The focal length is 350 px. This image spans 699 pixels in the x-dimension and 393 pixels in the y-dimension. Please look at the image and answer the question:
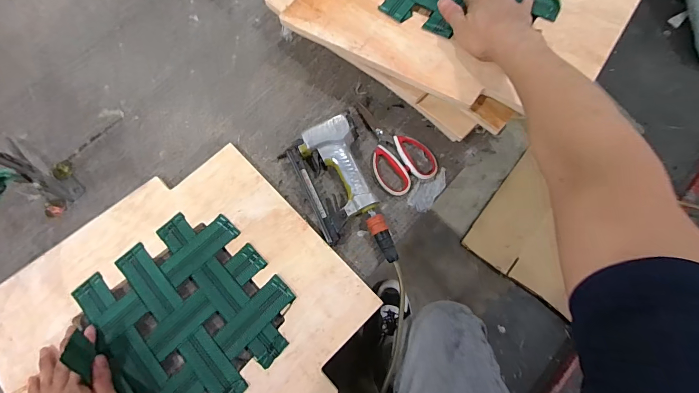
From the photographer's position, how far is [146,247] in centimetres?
54.8

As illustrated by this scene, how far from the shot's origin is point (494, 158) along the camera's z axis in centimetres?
117.6

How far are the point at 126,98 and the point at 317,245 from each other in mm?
473

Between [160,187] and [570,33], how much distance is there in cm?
70.2

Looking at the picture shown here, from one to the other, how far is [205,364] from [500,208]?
854mm

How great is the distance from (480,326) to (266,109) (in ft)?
1.690

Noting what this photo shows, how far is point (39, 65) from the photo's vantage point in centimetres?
70.7

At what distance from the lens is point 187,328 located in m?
0.518

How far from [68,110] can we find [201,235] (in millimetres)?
392

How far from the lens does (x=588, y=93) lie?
350 millimetres

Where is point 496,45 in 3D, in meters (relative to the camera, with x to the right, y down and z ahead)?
(0.195, -0.201, 0.466)

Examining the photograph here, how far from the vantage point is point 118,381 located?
48.5 cm

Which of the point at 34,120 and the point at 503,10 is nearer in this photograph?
the point at 503,10

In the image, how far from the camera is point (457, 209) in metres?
1.074

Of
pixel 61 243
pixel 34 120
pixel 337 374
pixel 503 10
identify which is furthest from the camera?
pixel 337 374

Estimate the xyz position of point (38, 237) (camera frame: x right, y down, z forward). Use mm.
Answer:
(-516, 68, 573)

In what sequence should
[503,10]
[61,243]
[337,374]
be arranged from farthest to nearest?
[337,374]
[61,243]
[503,10]

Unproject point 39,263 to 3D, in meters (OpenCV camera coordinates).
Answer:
(-0.493, 0.106, 0.550)

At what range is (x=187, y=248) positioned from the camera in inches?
21.71

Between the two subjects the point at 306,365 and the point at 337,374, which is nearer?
the point at 306,365

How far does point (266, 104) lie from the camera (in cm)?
64.5

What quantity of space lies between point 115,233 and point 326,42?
0.458 metres

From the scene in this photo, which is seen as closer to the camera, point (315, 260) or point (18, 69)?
point (315, 260)
